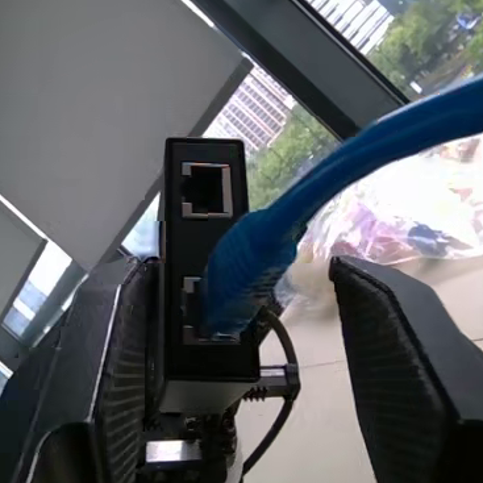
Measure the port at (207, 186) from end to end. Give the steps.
Real size ≈ 1.3 cm
Edge pixels: (207, 163), (207, 217)
Apparent size = 217 - 163 = 54 px
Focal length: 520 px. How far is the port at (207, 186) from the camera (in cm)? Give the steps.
Depth = focal length * real size / apparent size = 520 * 1.3 / 54 = 12.5 cm
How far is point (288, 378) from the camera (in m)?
0.21
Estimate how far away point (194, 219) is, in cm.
11.6
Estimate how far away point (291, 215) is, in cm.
6.8
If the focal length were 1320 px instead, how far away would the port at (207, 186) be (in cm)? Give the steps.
Depth = focal length * real size / apparent size = 1320 * 1.3 / 54 = 31.8 cm
